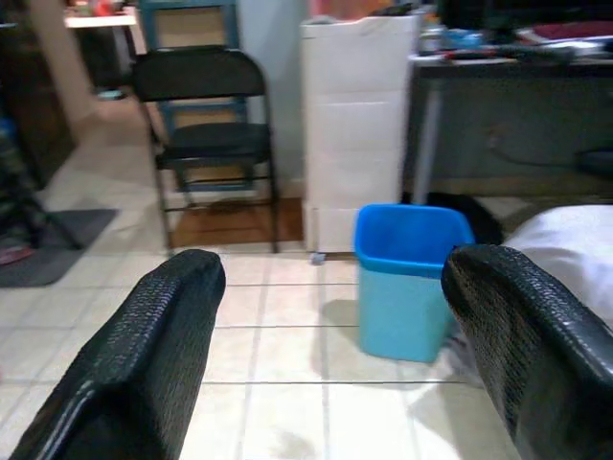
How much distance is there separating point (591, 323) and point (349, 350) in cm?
99.2

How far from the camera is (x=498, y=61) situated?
99.2 centimetres

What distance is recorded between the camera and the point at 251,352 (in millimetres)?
1014

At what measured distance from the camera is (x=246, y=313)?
3.729 feet

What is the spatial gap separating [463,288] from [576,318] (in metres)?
0.029

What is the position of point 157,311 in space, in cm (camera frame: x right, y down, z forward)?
(-2.6, 1.4, 6.7)

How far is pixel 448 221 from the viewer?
38.74 inches

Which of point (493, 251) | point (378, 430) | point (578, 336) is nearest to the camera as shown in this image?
point (578, 336)

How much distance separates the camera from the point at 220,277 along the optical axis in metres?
0.099

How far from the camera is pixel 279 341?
1.042 metres

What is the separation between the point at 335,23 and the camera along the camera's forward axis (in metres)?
0.995

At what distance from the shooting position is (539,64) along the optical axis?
0.989 meters

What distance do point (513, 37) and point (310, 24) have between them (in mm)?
724

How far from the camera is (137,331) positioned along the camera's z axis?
0.207 feet

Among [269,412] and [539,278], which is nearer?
[539,278]

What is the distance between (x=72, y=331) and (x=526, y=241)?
45.57 inches

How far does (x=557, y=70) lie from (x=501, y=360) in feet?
3.827

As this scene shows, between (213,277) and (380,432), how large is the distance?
867 millimetres

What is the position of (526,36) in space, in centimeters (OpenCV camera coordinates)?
(68.7, -61.0, 123.4)

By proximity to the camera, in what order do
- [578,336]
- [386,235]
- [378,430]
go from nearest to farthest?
[578,336] → [378,430] → [386,235]

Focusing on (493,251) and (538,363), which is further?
(493,251)

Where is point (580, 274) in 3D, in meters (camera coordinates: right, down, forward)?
(0.378, 0.064, 0.541)
